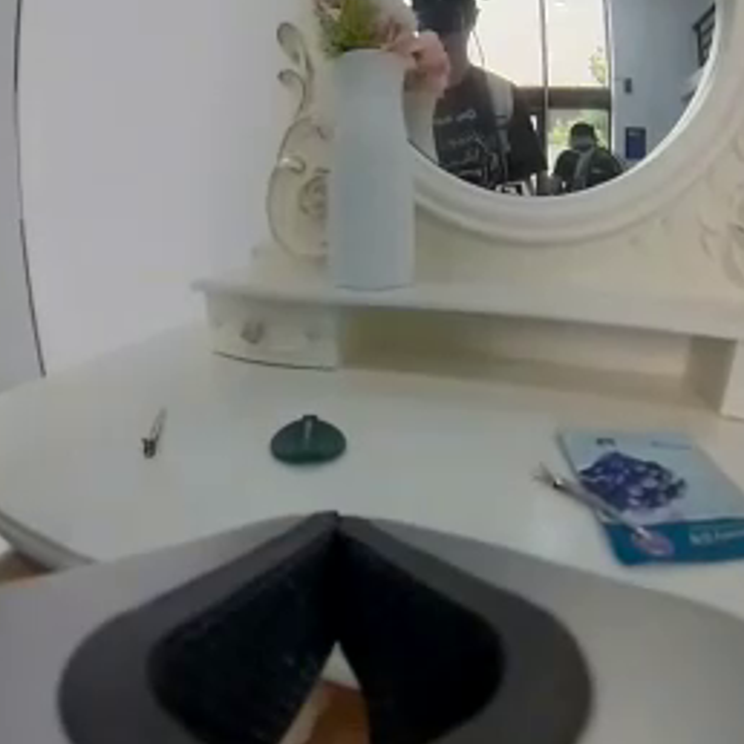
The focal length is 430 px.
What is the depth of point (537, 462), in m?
0.29
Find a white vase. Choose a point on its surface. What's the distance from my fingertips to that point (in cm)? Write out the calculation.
Where the fingertips would meet: at (325, 516), depth ≈ 10.7 cm
White vase: at (373, 171), depth ≈ 41.3 cm
Ahead = object depth − fingertip depth = 41.3 − 10.7 = 30.6 cm
Right of the fingertips ≈ 2.7 cm
Down from the fingertips ≈ -19.0 cm
Distance = √(ahead² + right² + down²) = √(30.6² + 2.7² + (-19.0)²) = 36.1 cm
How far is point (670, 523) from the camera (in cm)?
20.8
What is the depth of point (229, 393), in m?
0.41
